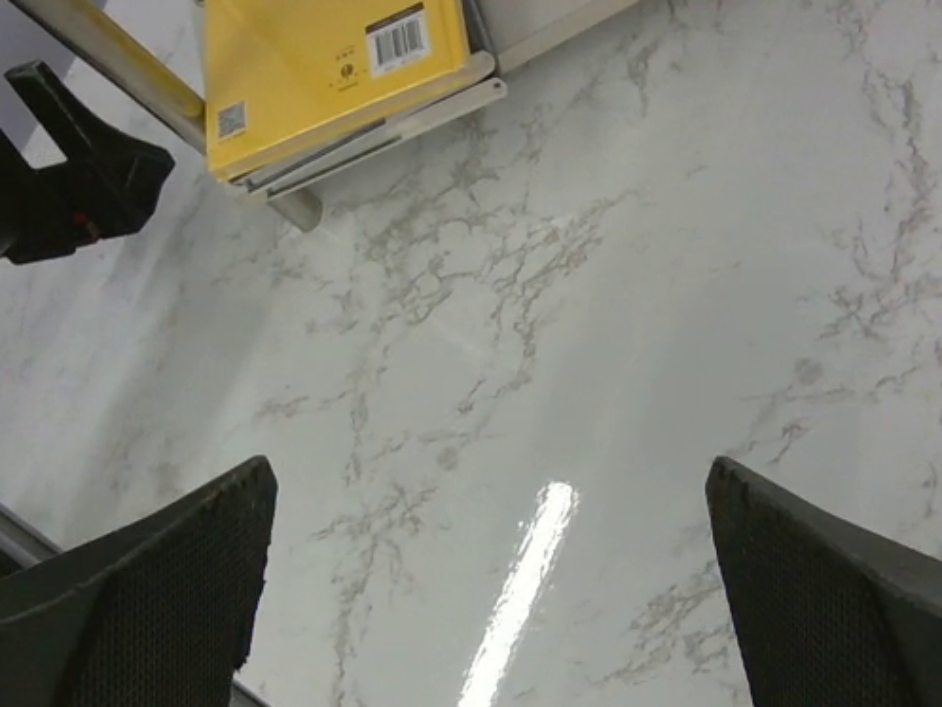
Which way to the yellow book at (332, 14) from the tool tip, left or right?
Should be left.
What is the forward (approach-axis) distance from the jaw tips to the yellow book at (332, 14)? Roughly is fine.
It's 31 centimeters.
